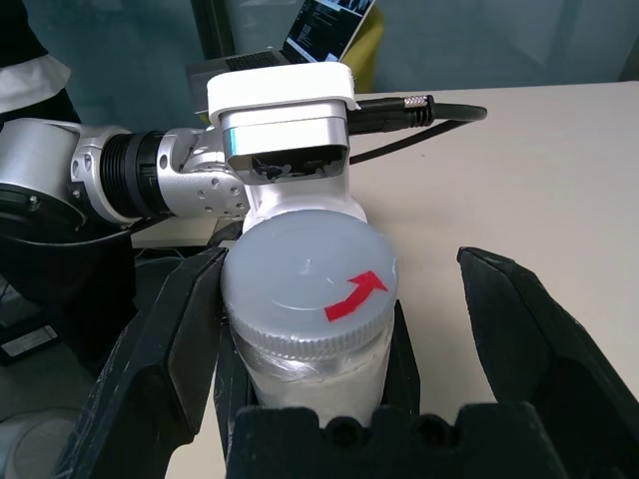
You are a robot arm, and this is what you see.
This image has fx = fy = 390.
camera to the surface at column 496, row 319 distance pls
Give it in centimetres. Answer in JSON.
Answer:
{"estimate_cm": 9.8}
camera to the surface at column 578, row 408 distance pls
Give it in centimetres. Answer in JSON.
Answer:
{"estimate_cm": 7.3}
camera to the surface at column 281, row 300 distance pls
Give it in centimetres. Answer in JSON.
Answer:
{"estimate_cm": 10.4}
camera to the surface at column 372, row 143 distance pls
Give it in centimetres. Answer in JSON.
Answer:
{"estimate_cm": 52.4}
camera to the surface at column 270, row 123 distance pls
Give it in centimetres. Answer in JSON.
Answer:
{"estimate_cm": 13.5}
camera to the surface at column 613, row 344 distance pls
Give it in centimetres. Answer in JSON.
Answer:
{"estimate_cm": 27.1}
